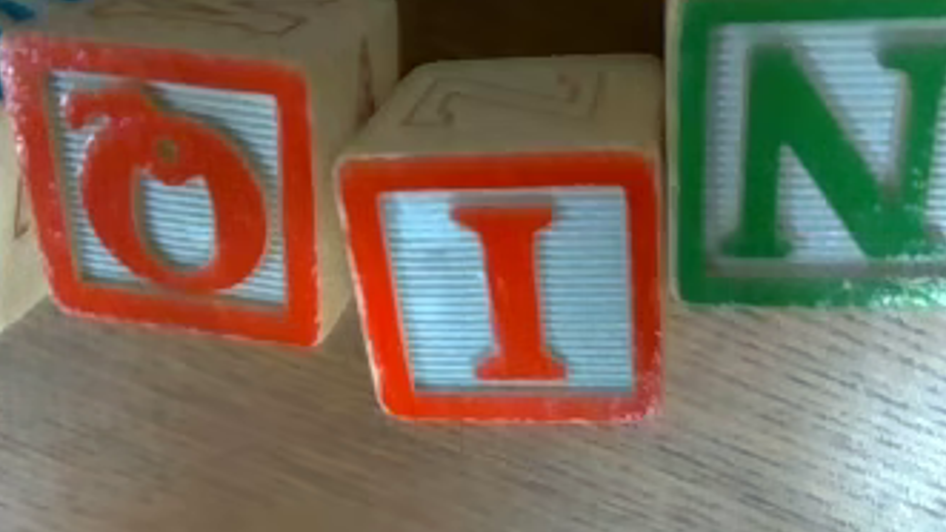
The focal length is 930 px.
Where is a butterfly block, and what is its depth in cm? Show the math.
Location: (498, 173)
Endpoints: (350, 241), (659, 237)
Apparent size = √((659 − 350)² + (241 − 237)²) = 309 px
True size ≈ 2.9 cm
Distance from the camera = focal length × true size / apparent size = 930 × 2.9 / 309 = 8.7 cm
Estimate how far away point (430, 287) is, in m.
0.089
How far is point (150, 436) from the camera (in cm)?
14.5
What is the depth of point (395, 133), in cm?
8.9
